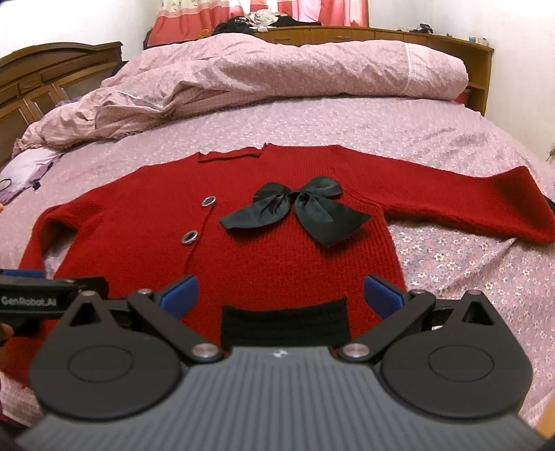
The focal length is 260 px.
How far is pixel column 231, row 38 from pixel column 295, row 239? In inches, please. That's roughly 52.0 inches.
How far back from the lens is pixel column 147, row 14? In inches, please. Pixel column 147, row 14 sits about 73.0 inches away.
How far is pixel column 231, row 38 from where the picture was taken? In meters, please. 1.132 meters from the camera.
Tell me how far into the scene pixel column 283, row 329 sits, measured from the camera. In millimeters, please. About 212 millimeters from the camera.
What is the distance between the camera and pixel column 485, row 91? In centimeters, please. It's about 139.4 centimeters away.
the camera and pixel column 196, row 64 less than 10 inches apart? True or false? False
